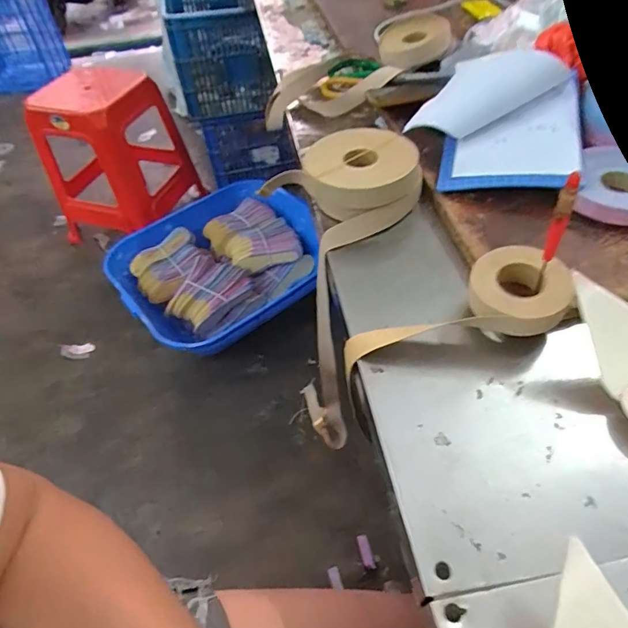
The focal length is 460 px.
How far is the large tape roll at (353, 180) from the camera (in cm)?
52.9
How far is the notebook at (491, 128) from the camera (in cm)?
53.8
